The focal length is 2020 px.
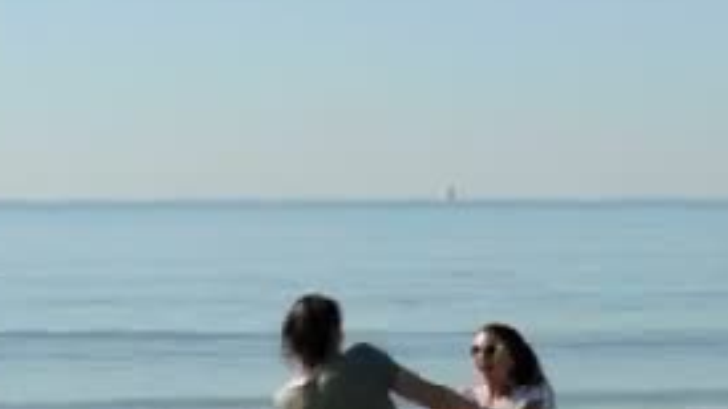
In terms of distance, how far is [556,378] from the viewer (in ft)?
102

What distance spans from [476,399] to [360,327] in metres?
32.6

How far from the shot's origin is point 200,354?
35832 mm

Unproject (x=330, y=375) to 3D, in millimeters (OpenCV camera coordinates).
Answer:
(-149, 769, 9038)

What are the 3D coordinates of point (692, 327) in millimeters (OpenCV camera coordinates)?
(6632, 2496, 40528)

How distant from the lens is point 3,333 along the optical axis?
4076cm

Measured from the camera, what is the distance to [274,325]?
139ft

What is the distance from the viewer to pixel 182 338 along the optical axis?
3930cm

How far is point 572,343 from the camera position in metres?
37.4

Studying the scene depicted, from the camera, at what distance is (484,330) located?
31.6 ft

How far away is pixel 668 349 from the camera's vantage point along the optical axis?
118ft

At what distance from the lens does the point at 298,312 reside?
9.00 metres

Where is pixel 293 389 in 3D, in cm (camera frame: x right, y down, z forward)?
(-32, 84, 914)
